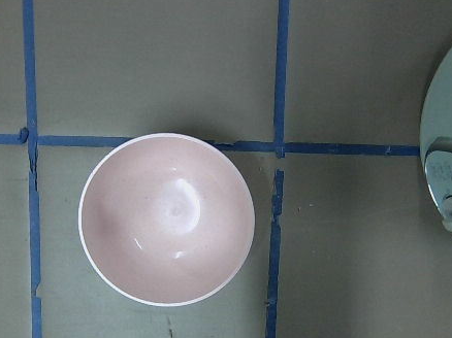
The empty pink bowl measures 5.9 inches across.
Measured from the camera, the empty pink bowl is 18.4 inches away.
